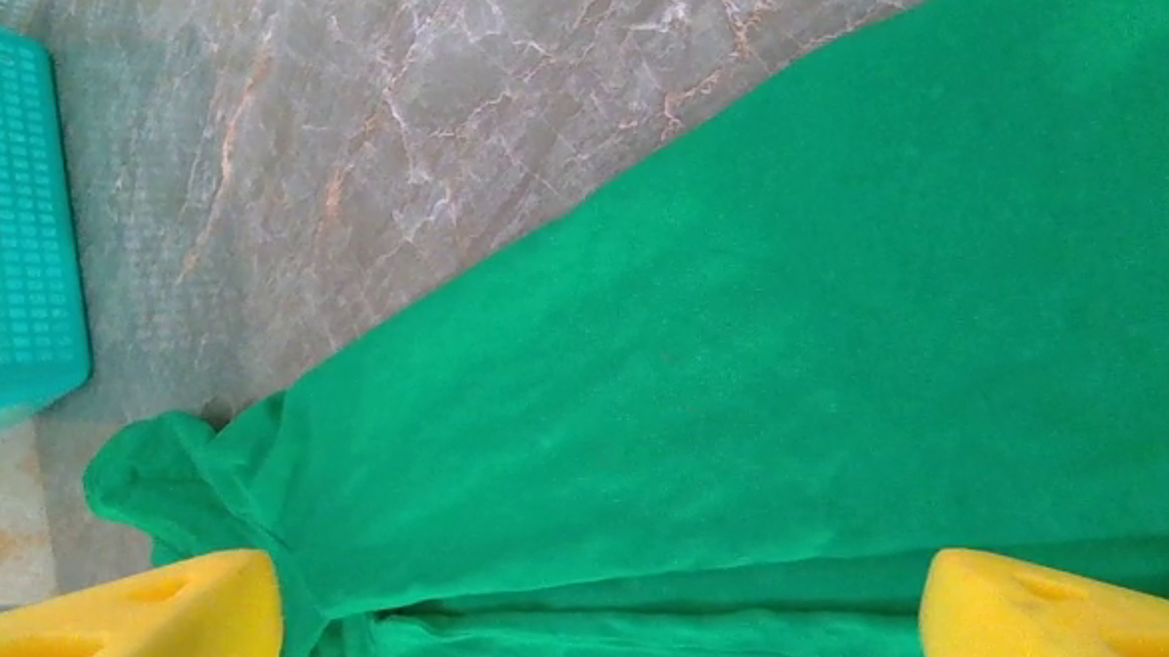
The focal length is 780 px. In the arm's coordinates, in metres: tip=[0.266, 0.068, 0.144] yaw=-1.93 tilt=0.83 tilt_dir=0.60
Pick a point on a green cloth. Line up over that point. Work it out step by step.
Green cloth: at (610, 514)
Going straight down, the gripper lands at: (949, 432)
Offset right in the picture: about -0.104 m
Offset up in the picture: about -0.039 m
Picture right, in the arm's axes = (cos(yaw), sin(yaw)) = (cos(-1.93), sin(-1.93)) = (-0.352, -0.936)
Picture up, in the arm's axes = (-sin(yaw), cos(yaw)) = (0.936, -0.352)
Move = offset right * picture right + offset up * picture up = -0.104 * (-0.352, -0.936) + (-0.039) * (0.936, -0.352) = (0.000, 0.111) m
Target = tip + move = (0.266, 0.068) + (0.000, 0.111) = (0.266, 0.179) m
Distance to move = sqrt(0.000^2 + 0.111^2) = 0.111 m
Lined up before the move (within 0.02 m)? 0.111 >= 0.02, so no
